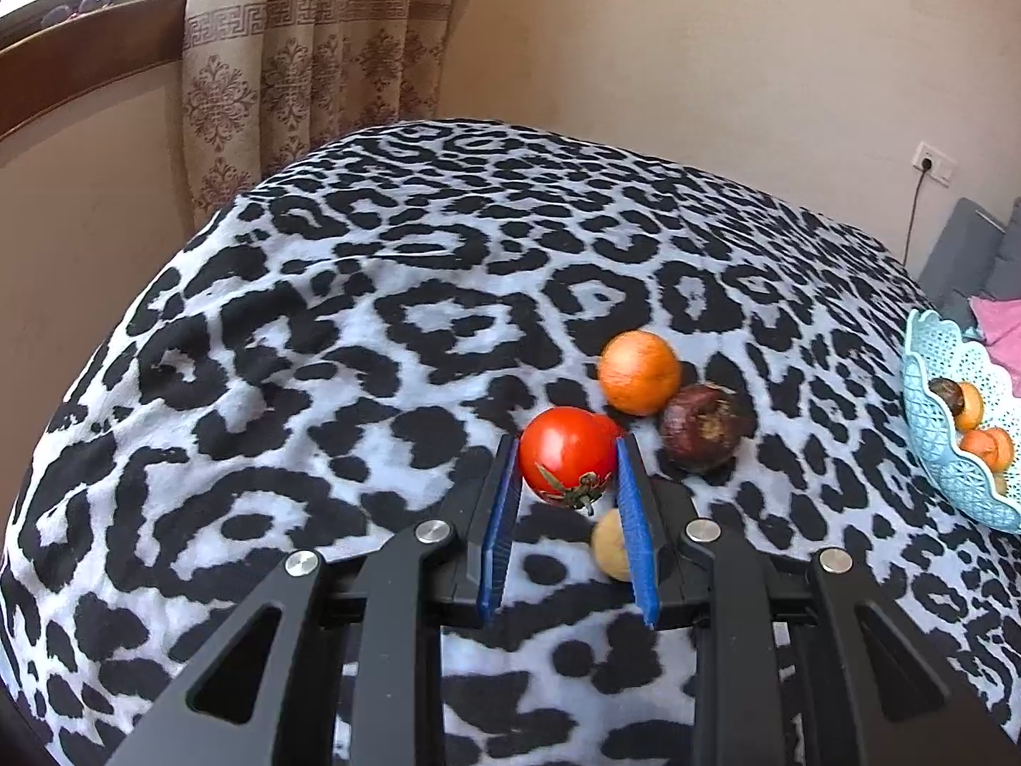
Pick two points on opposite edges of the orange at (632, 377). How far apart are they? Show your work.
Actual size: about 4.0 cm
Edge pixels: (607, 403), (667, 343)
Size in the image = sqrt((667 - 607)^2 + (403 - 343)^2) = 85 px
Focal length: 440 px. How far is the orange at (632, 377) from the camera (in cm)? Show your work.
Depth = focal length * actual size / size in the image = 440 * 4.0 / 85 = 20.7 cm
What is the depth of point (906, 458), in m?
0.225
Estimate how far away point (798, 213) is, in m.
0.511
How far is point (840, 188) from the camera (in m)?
1.097
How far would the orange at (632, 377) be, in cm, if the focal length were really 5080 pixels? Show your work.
Depth = focal length * actual size / size in the image = 5080 * 4.0 / 85 = 239.1 cm
